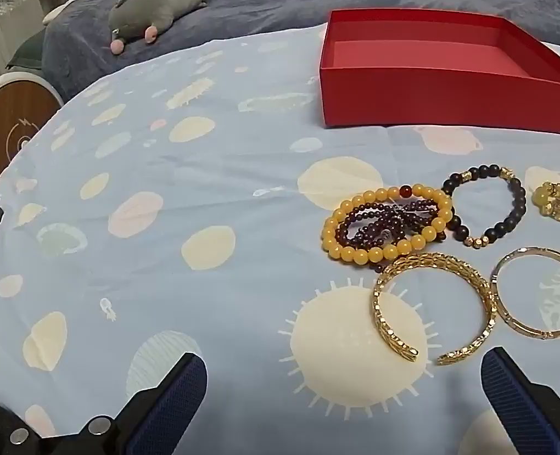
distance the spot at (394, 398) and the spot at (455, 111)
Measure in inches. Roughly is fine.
about 8 in
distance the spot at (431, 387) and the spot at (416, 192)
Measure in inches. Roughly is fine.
about 4 in
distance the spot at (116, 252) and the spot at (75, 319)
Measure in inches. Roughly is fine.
about 2 in
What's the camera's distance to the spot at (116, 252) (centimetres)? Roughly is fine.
about 21 cm
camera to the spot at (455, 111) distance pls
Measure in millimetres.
about 222 mm
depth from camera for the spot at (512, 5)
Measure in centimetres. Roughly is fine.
about 70 cm
